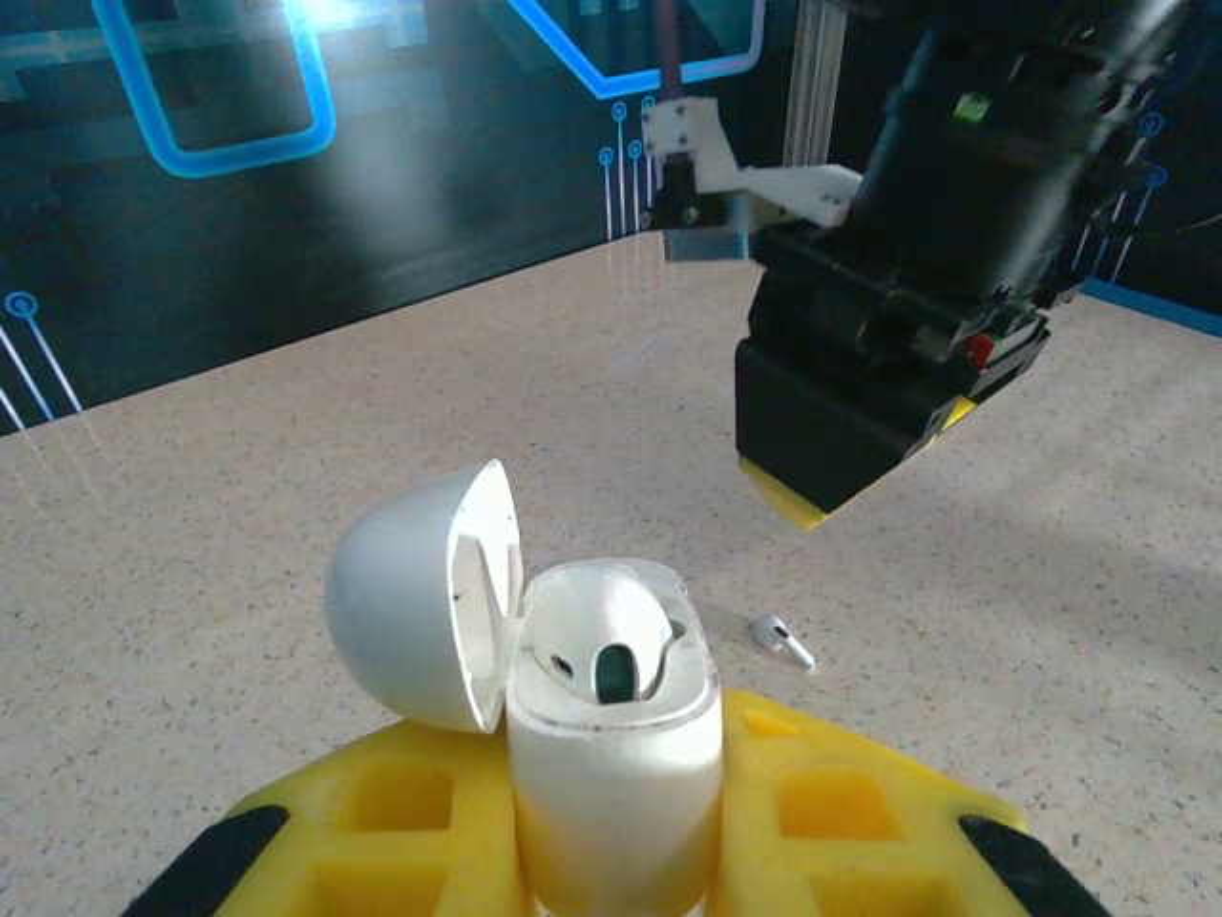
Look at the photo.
Taking depth into account, what's the distance between the charging case @ (617, 782) and the lid @ (426, 572) in centimeters?
2 centimeters.

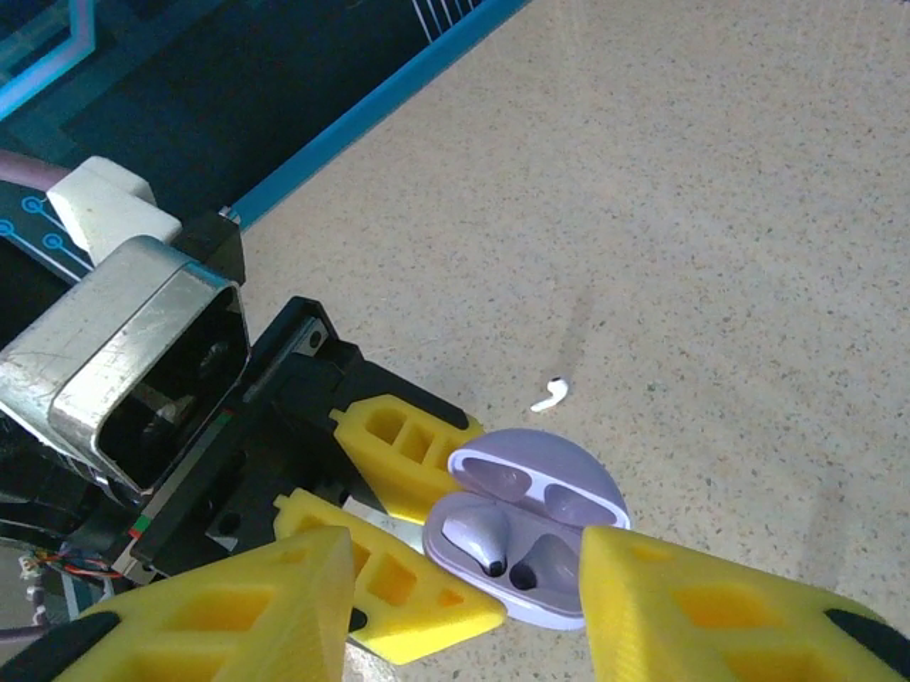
Taking depth into account, what's the distance between the white earbud @ (558, 387) and the pale earbud @ (475, 529) in centimeters?
26 centimeters.

